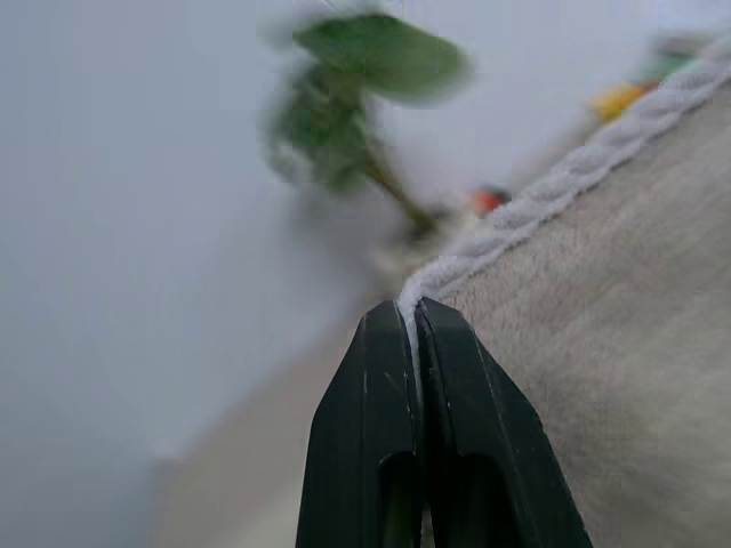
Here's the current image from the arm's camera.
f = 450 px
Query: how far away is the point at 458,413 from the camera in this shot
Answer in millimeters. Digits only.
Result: 64
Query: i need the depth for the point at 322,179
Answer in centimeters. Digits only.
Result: 35.0
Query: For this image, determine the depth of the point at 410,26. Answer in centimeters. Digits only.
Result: 33.2
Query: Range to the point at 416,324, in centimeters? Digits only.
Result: 8.7
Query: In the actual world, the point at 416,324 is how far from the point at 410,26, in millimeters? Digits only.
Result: 313
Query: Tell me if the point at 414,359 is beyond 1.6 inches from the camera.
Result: yes
